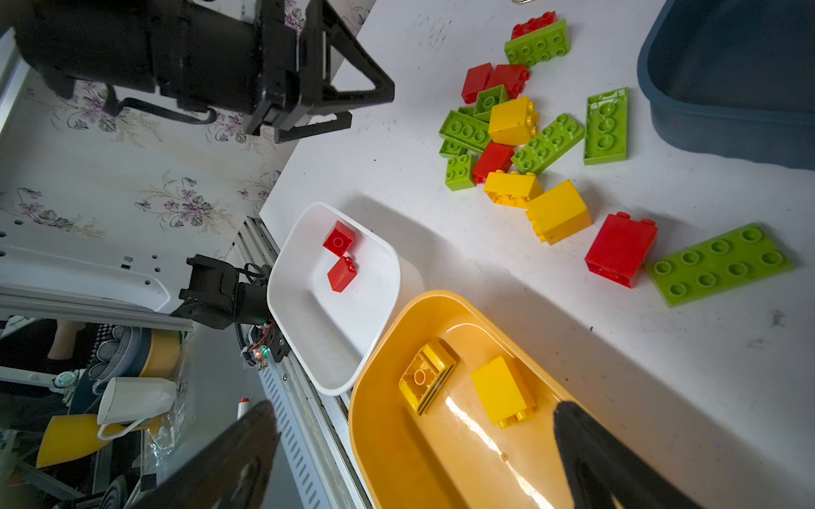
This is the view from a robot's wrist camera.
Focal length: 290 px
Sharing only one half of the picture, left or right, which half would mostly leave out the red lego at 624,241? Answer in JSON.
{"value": "left"}
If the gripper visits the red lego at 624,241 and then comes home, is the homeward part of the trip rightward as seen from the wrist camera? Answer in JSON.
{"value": "no"}
